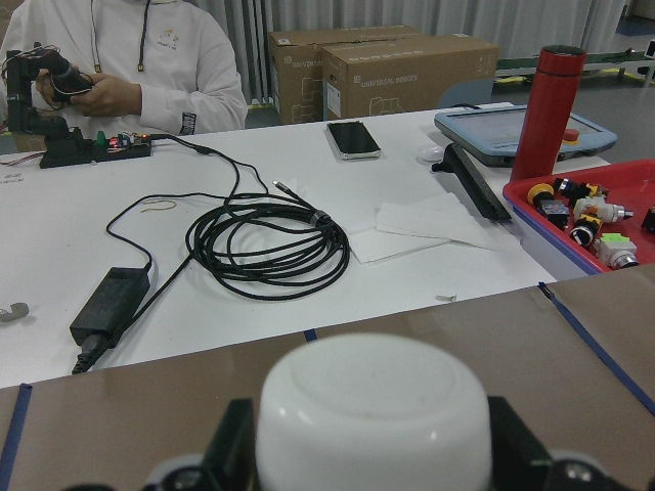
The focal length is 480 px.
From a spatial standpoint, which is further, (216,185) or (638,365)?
(216,185)

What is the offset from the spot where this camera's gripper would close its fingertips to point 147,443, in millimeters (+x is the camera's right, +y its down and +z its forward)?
(-145, 87, 188)

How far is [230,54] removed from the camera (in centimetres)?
129.2

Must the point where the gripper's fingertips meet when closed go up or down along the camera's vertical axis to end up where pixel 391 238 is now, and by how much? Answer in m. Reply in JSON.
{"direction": "up", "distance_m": 0.067}

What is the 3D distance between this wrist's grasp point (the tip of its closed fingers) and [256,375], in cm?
25.2

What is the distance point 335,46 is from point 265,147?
1.943 m

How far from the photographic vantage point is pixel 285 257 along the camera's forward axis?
62.0cm

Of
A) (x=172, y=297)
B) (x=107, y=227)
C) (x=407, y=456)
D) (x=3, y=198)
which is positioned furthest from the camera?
(x=3, y=198)

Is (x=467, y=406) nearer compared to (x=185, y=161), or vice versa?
(x=467, y=406)

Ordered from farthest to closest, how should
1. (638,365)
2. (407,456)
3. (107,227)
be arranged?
(107,227)
(638,365)
(407,456)

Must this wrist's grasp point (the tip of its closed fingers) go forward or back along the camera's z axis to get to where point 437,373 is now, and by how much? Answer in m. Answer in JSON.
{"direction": "back", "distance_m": 0.022}

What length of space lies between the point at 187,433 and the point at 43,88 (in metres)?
0.857

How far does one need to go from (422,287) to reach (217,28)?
1.020 metres

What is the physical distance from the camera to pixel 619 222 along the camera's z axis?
2.256ft

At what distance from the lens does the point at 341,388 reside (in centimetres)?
13.3

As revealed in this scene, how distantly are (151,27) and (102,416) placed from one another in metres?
1.099

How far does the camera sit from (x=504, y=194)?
0.722 meters

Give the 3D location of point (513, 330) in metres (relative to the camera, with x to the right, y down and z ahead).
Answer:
(0.168, 0.078, 0.435)

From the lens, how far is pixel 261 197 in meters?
0.779

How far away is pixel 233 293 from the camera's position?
595 millimetres

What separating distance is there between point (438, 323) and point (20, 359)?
0.440 meters

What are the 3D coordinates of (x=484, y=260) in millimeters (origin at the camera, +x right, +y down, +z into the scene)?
(210, 20, 644)

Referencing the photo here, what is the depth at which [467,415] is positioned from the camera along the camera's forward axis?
12.6 centimetres

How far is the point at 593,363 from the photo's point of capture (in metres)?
0.404

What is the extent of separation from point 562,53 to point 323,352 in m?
0.692

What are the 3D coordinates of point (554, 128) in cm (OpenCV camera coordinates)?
(34.2, -17.8, 72.4)

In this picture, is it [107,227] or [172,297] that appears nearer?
[172,297]
